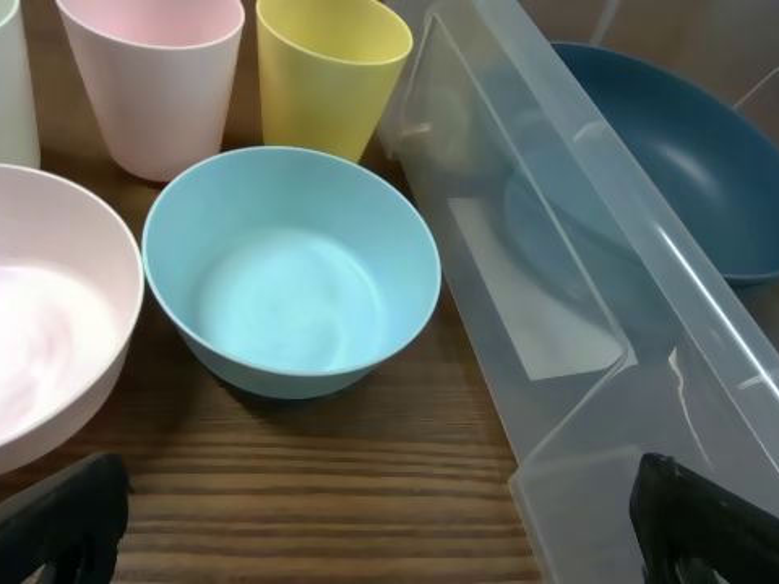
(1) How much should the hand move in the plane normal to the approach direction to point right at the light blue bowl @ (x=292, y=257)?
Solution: left: 45 mm, down: 29 mm
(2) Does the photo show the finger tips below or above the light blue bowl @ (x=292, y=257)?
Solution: below
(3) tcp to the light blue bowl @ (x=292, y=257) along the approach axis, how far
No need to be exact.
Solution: about 176 mm
